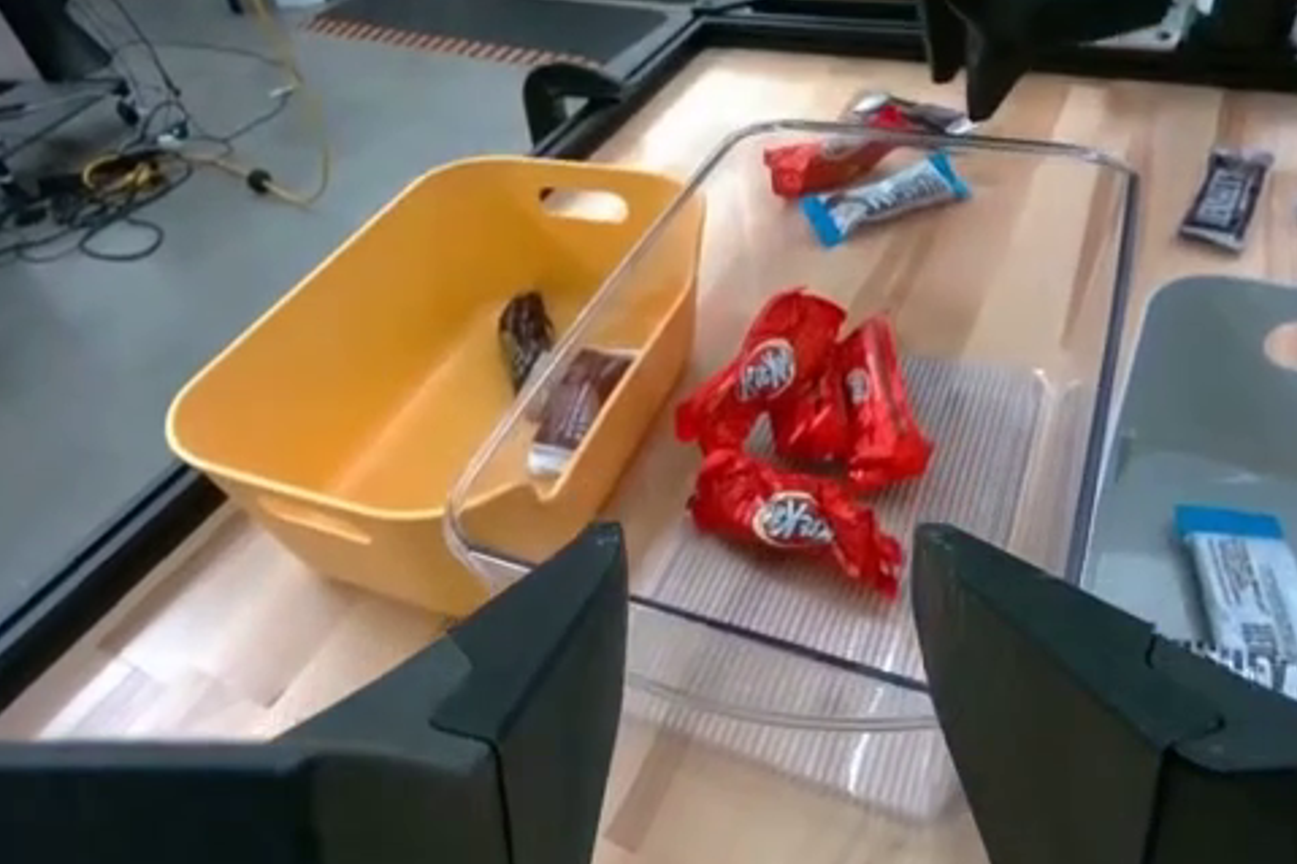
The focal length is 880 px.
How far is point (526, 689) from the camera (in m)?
0.065
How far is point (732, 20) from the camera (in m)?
0.671
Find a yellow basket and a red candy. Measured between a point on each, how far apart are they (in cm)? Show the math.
Yellow basket: at (345, 407), depth ≈ 37.8 cm
Red candy: at (767, 507), depth ≈ 31.9 cm
Difference in the image plane ≈ 18.1 cm
Depth difference = 37.8 - 31.9 = 5.9 cm
Total distance = √(difference in the image plane² + depth difference²) = √(18.1² + 5.9²) = 19.0 cm
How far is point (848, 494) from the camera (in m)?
0.340
